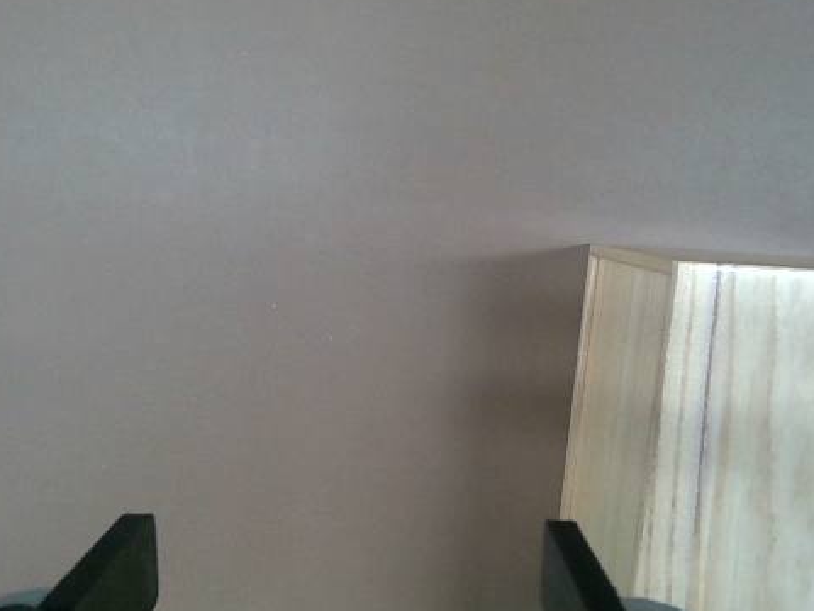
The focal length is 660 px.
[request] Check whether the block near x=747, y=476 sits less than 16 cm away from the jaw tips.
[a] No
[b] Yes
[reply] [a] No
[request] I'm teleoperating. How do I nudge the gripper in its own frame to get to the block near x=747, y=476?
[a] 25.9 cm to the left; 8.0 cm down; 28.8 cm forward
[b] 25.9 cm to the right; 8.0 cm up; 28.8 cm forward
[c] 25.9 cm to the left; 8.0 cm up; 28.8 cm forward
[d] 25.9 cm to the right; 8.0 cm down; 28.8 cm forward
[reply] [d] 25.9 cm to the right; 8.0 cm down; 28.8 cm forward
